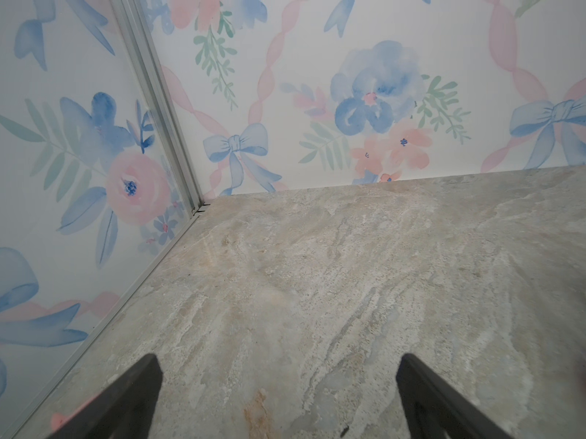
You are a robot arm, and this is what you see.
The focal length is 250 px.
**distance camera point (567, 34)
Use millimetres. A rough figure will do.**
390

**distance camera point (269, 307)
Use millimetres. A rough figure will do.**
263

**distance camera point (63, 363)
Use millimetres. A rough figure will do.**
287

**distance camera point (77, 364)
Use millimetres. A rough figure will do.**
231

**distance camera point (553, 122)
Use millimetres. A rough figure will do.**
440

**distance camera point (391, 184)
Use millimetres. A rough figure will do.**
470

